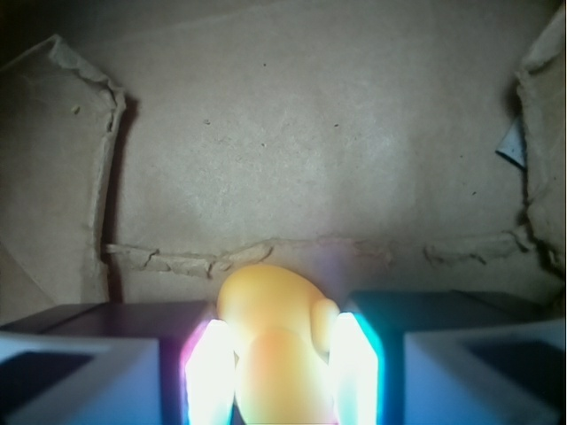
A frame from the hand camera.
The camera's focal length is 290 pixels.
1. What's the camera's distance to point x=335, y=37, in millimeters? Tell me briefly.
68 mm from the camera.
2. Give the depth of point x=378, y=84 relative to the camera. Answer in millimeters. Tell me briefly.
About 67 mm.
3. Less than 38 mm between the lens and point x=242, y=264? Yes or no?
No.
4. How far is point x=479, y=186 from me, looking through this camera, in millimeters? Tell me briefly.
Depth: 63 mm.
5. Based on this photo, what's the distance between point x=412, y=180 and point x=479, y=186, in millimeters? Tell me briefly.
~15 mm
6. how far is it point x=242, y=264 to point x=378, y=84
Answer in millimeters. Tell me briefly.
53 mm or so.
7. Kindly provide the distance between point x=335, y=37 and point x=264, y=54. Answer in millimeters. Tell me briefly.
Close to 18 mm.
